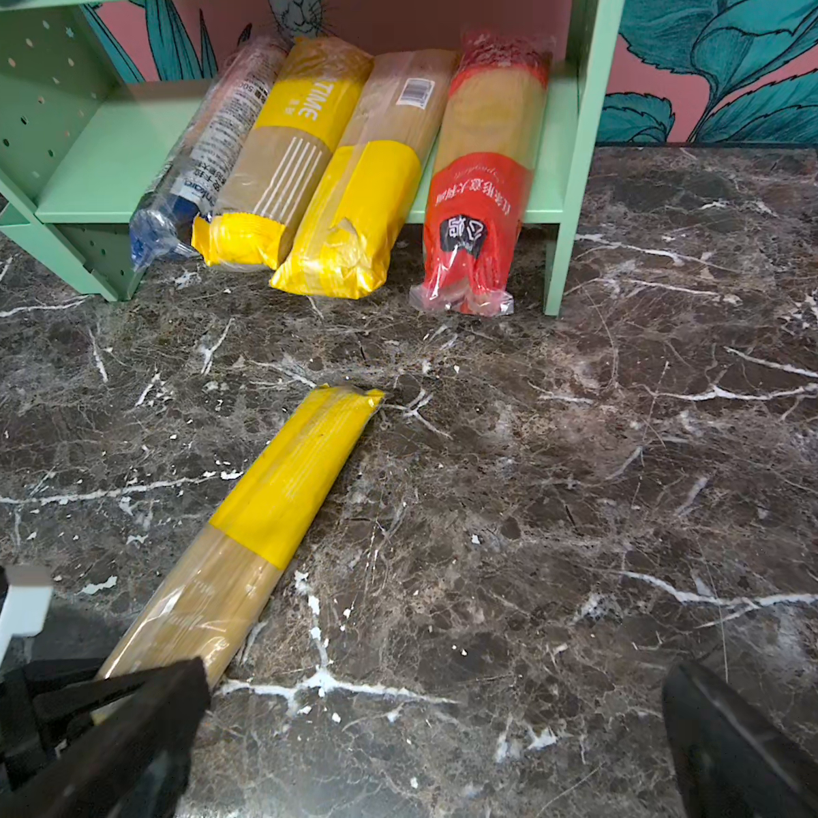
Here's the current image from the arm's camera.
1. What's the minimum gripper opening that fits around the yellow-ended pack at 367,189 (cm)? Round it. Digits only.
7
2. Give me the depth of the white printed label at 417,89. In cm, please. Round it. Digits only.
39
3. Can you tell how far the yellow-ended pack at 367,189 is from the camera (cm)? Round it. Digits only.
33
